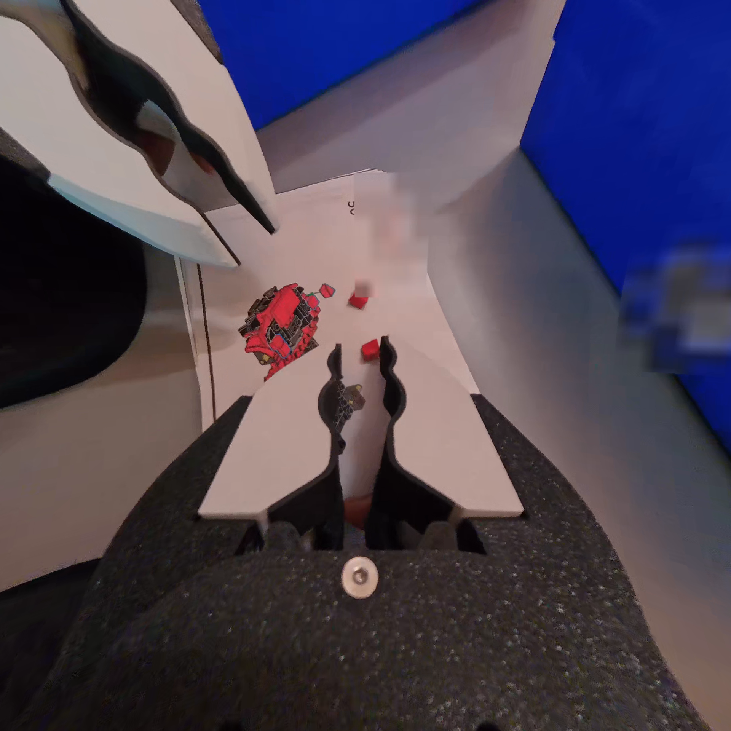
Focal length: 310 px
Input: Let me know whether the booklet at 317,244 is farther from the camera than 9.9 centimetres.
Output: yes
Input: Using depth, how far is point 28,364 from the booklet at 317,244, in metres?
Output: approximately 0.149 metres
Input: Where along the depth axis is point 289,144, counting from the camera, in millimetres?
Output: approximately 194 millimetres
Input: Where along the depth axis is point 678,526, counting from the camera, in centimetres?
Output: approximately 13.7 centimetres
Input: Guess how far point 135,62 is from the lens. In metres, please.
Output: approximately 0.098 metres
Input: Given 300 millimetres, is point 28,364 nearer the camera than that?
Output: yes
